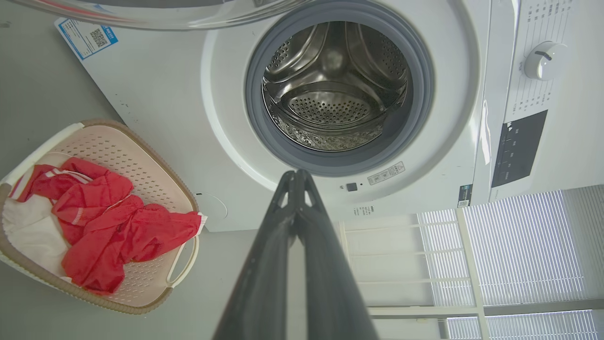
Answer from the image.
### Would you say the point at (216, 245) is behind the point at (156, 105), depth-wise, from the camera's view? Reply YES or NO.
YES

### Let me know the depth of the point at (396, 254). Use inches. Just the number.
75.9

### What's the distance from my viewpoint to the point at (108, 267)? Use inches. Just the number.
16.0

